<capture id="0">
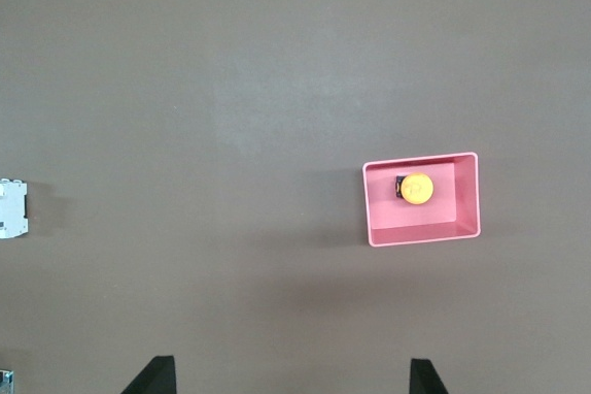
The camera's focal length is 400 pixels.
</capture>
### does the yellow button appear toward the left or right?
right

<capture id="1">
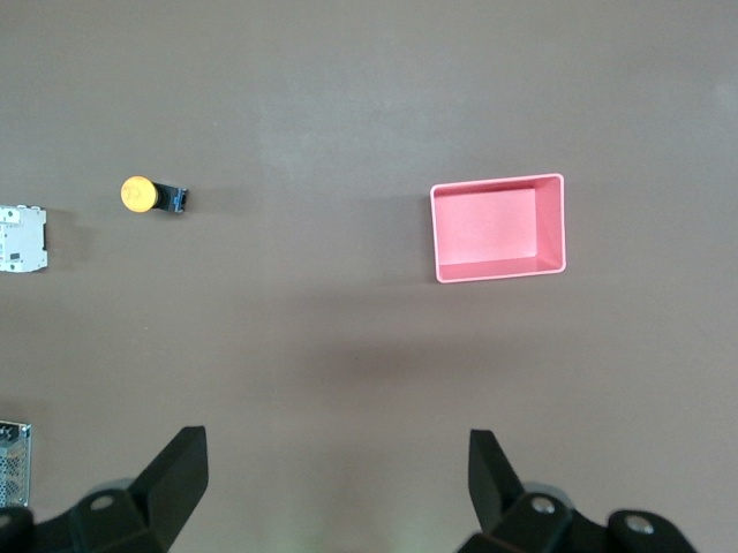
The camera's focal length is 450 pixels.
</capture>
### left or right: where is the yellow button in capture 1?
left

